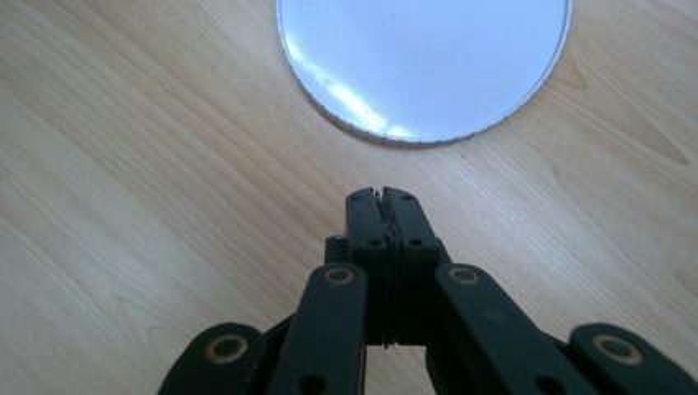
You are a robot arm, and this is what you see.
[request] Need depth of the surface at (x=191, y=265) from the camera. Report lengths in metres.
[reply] It's about 0.221 metres away.
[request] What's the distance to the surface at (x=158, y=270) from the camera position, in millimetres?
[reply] It's about 222 millimetres away.
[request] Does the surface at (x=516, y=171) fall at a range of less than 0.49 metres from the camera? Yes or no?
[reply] yes
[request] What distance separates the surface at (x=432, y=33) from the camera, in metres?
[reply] 0.204 metres or so.
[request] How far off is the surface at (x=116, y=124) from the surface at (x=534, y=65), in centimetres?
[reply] Best guess: 25.6 centimetres.
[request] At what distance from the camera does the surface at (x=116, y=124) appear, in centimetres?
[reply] Around 22.7 centimetres.
